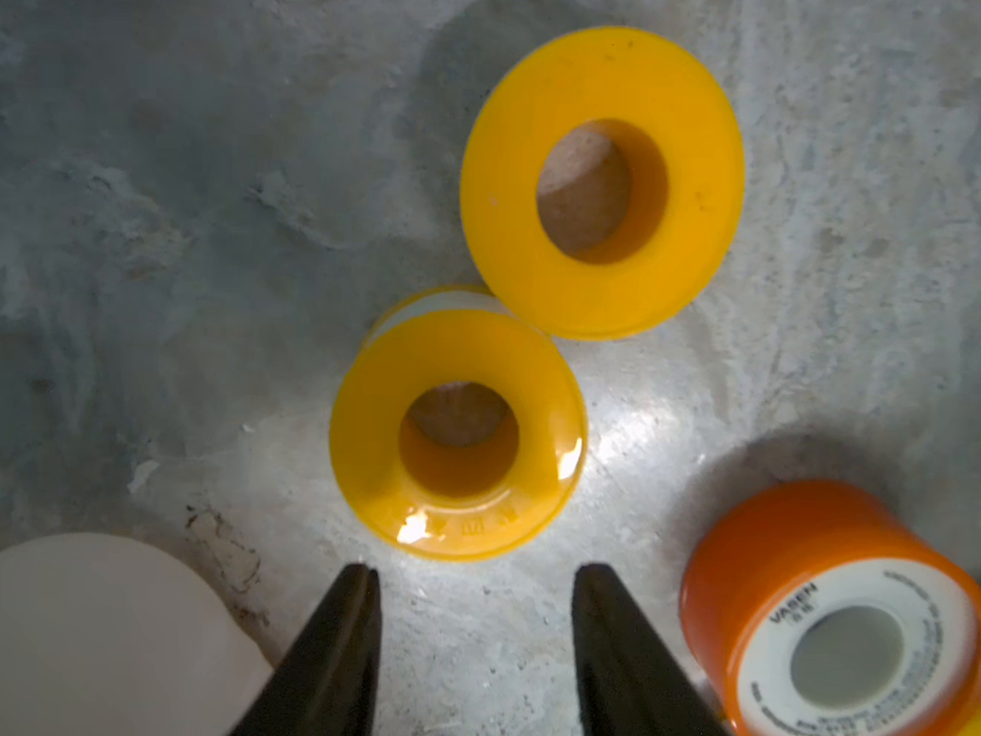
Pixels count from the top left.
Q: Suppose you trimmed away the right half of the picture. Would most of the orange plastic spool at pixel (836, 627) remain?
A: No.
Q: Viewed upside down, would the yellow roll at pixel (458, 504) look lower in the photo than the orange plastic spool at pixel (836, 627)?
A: Yes.
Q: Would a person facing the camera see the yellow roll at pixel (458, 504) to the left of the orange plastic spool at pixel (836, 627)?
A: No.
